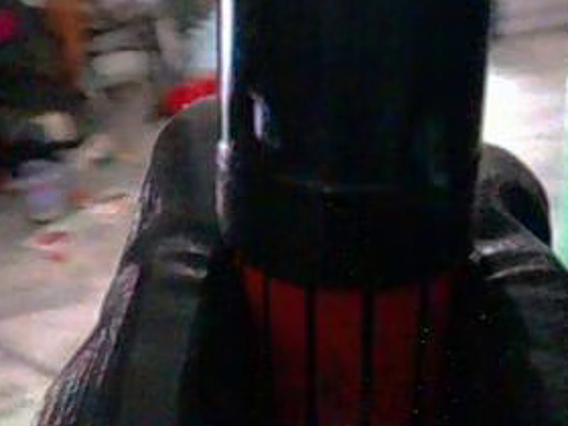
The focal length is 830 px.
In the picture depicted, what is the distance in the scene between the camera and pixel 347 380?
74mm

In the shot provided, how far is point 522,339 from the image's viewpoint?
0.07 meters

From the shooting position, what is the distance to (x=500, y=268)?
0.07 meters

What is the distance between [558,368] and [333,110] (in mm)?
26

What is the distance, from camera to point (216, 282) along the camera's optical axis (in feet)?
0.24

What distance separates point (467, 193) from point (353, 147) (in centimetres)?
1.2

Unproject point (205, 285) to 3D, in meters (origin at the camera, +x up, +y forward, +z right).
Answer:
(-0.006, 0.072, -0.007)

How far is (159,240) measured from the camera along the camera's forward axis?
0.250ft

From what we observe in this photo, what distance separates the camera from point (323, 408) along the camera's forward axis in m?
0.08

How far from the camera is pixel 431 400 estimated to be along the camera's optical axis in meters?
0.08

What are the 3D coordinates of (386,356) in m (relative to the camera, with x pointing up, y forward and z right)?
(-0.012, 0.073, 0.009)

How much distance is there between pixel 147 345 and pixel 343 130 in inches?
0.91

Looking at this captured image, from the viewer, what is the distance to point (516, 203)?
0.305 ft

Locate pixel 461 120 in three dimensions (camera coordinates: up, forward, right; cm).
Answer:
(0.7, 6.7, 1.4)

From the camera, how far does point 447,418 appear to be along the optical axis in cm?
7.7
